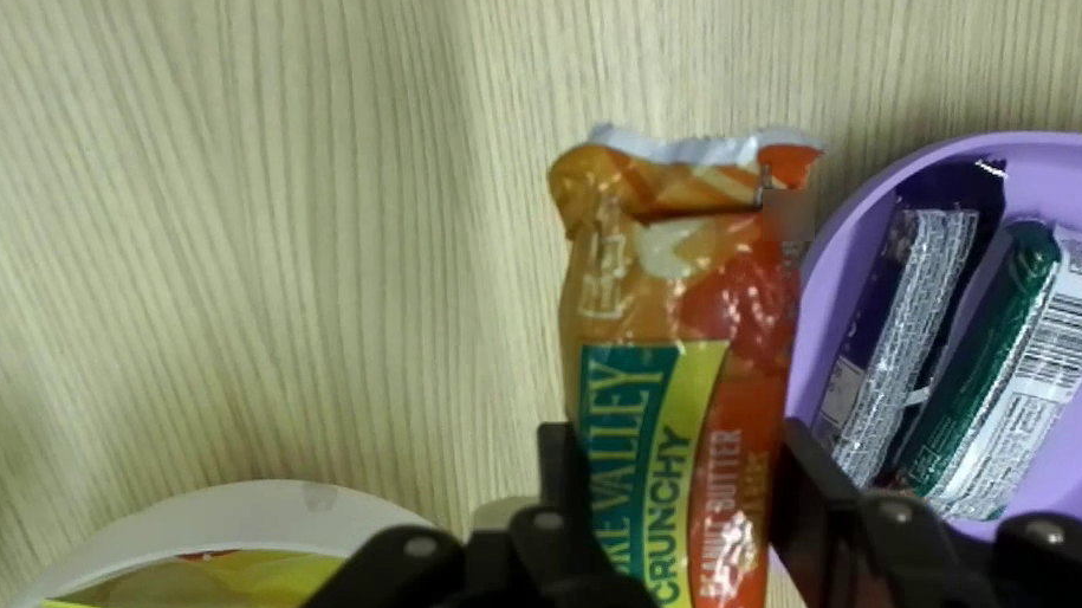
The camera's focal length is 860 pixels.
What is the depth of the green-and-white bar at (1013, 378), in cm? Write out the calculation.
True size: about 4.2 cm
Edges: (956, 348), (1065, 405)
Size in the image = sqrt((1065 - 956)^2 + (405 - 348)^2) = 123 px
Distance = focal length * true size / size in the image = 860 * 4.2 / 123 = 29.4 cm
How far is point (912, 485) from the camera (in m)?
0.334
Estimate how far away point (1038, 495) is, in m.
0.368
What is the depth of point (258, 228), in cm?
28.0
